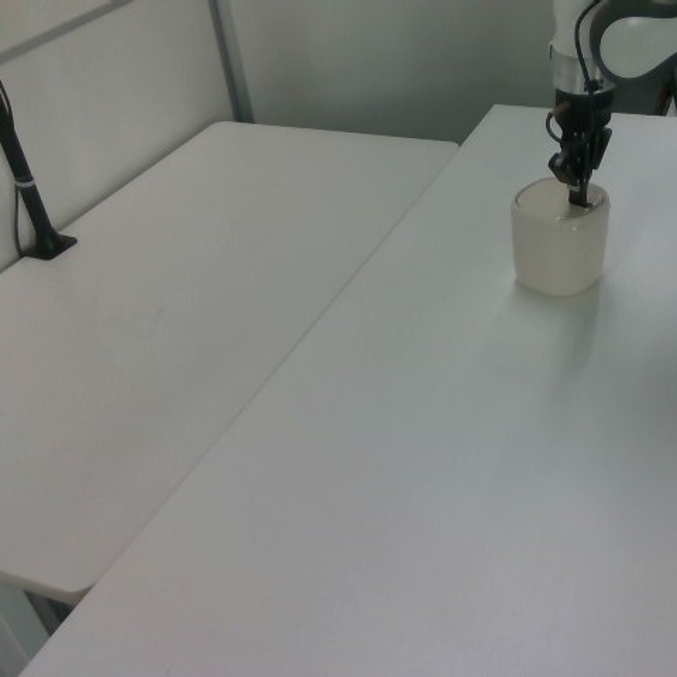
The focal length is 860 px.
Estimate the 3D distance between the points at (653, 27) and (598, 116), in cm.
20.6
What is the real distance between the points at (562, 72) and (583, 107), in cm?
5.3
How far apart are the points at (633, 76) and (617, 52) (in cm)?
3.4
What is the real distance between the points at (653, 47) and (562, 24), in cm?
16.5
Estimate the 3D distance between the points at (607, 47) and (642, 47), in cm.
3.9
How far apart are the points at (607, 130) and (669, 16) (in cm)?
30.1
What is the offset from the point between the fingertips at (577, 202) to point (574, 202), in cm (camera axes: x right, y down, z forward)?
-0.6, 0.2, -1.4
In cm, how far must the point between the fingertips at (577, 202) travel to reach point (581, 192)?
2.7
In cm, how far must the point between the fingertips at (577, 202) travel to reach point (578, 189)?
3.0
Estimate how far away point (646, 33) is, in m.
0.911
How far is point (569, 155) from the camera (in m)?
1.158
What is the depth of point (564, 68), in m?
1.069
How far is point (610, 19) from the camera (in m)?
0.927
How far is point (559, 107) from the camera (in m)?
1.120
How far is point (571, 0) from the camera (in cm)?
101.1
